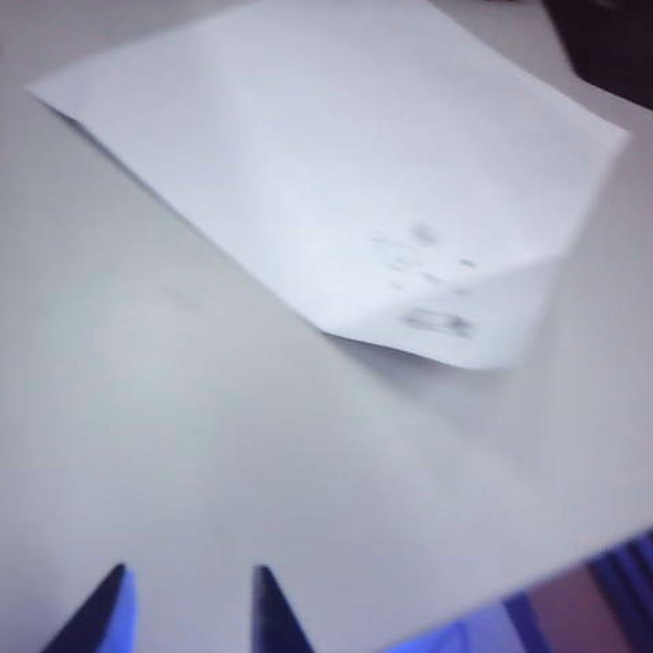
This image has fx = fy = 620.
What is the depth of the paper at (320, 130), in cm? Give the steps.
Actual span ≈ 21.1 cm
Edge pixels: (167, 30), (550, 281)
Span in pixels = √((550 - 167)² + (281 - 30)²) = 458 px
Depth = focal length × actual span / span in pixels = 620 × 21.1 / 458 = 28.6 cm
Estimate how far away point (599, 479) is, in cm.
22.5
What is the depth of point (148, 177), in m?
0.23
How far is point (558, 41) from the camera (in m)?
0.46
